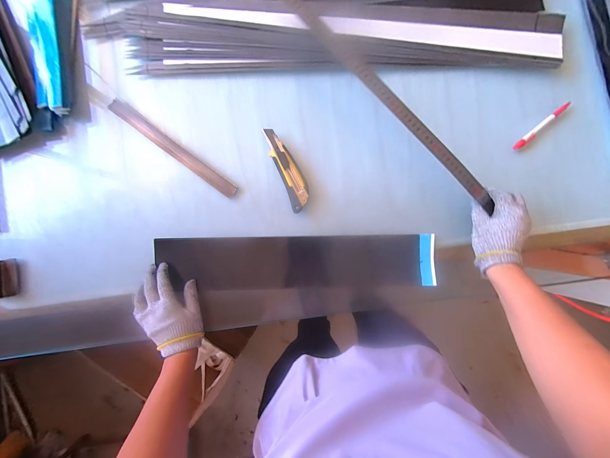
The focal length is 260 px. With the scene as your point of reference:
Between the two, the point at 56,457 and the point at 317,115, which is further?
the point at 56,457

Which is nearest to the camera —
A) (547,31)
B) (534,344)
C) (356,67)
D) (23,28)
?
(534,344)

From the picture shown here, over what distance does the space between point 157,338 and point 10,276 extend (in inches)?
13.41

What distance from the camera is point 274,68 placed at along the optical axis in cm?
52.2

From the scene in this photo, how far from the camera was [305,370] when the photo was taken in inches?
16.17

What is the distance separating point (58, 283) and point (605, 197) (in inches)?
42.61

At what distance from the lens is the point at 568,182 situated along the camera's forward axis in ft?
1.61

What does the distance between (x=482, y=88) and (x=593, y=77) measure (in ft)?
0.67

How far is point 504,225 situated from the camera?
1.277 ft

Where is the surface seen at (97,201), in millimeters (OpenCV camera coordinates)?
(-411, -54, 513)

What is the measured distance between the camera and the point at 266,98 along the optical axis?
52.3cm

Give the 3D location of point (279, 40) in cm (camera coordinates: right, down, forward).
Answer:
(-5.1, -37.4, 51.5)

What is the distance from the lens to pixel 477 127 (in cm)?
50.6

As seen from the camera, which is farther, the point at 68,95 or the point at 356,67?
the point at 68,95

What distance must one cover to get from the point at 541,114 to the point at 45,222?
987 millimetres

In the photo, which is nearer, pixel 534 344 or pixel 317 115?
pixel 534 344

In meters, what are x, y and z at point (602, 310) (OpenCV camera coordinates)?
(0.876, 0.239, 0.765)

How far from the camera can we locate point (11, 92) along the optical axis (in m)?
0.50

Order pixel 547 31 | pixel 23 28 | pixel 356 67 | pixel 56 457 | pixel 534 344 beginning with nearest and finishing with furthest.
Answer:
pixel 534 344 < pixel 356 67 < pixel 547 31 < pixel 23 28 < pixel 56 457

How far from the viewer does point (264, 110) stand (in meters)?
0.52

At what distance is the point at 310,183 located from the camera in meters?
0.50

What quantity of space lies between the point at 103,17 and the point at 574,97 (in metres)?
0.94

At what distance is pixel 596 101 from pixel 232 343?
103.0cm
